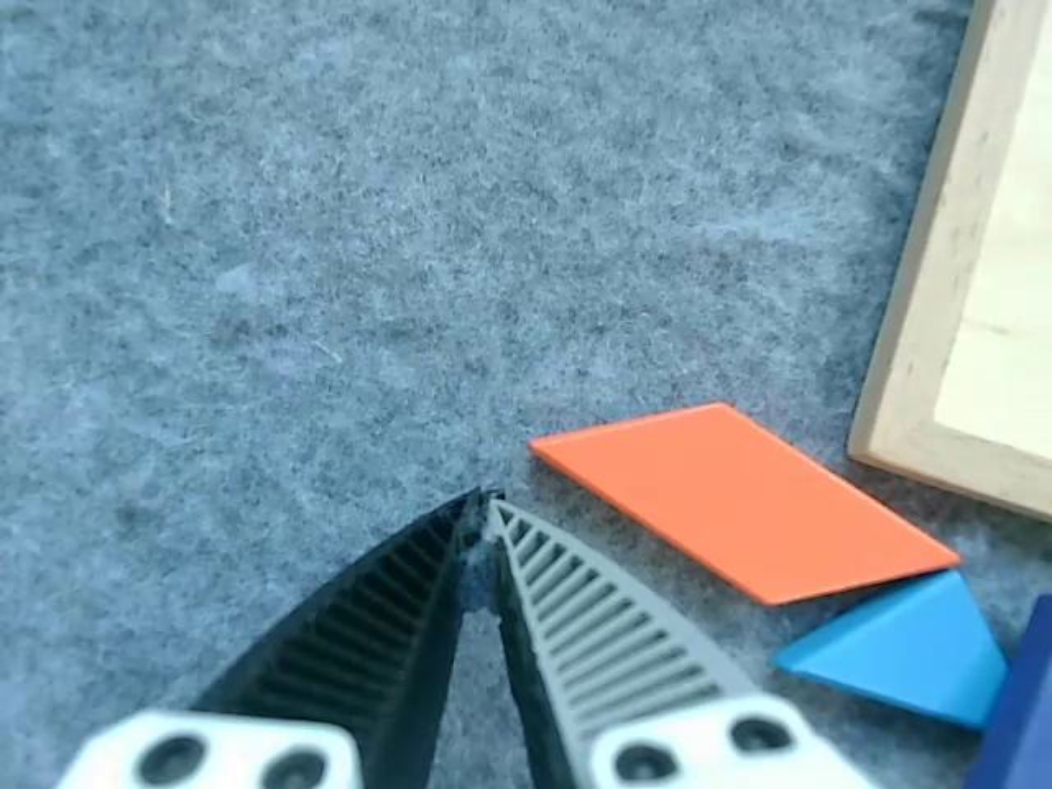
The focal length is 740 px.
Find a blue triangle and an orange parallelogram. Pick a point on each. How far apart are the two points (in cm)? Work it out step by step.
Blue triangle: pixel (914, 648), depth ≈ 12.2 cm
Orange parallelogram: pixel (714, 484), depth ≈ 12.4 cm
Offset in the image plane ≈ 4.2 cm
Depth offset = 12.4 - 12.2 = 0.2 cm
Straight-line distance = sqrt(offset in the image plane^2 + depth offset^2) = sqrt(4.2^2 + 0.2^2) = 4.2 cm
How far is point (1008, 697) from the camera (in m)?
0.12
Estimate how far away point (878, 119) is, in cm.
13.9
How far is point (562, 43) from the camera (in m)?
0.14
